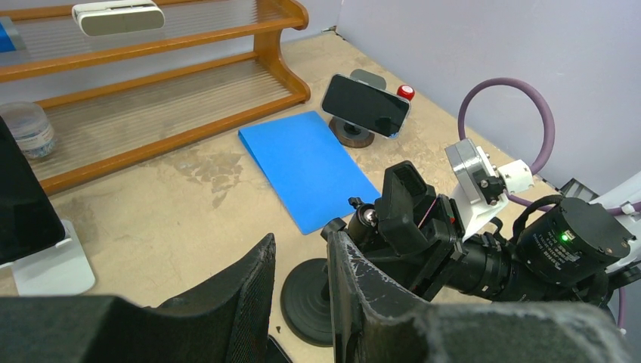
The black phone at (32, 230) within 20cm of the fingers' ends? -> No.
